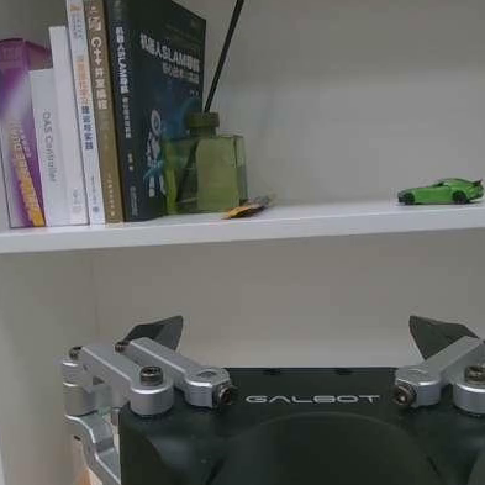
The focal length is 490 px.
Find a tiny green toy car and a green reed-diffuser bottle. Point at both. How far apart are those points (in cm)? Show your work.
Tiny green toy car: pixel (460, 191), depth: about 46.0 cm
Green reed-diffuser bottle: pixel (203, 163), depth: about 56.5 cm
Offset in the image plane: about 26.3 cm
Depth offset = 56.5 - 46.0 = 10.5 cm
Total distance = sqrt(offset in the image plane^2 + depth offset^2) = sqrt(26.3^2 + 10.5^2) = 28.3 cm
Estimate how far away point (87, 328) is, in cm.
69.8
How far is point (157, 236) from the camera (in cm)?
46.0
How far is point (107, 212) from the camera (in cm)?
51.8
